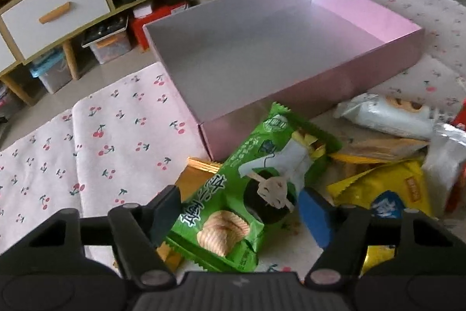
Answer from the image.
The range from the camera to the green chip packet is 16.6 centimetres.
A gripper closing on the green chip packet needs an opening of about 4.6 centimetres.
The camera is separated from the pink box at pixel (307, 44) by 31.8 centimetres.
